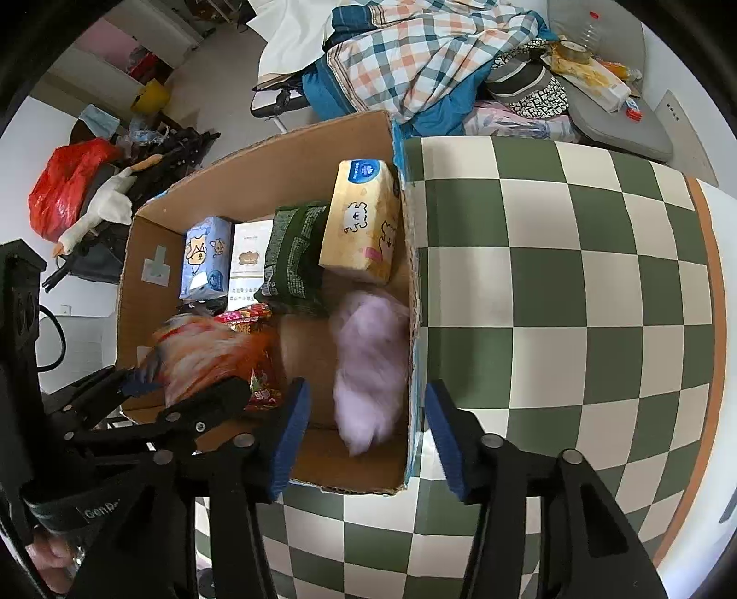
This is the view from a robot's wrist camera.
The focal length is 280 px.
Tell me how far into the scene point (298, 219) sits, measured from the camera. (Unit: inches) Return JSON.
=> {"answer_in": 9.5}
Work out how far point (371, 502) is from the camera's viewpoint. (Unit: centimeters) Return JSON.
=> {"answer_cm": 24.4}
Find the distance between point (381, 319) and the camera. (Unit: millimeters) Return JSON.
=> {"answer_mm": 212}
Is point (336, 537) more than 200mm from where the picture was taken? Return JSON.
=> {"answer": true}
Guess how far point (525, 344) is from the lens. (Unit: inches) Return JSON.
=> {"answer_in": 8.7}
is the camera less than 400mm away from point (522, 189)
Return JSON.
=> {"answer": true}
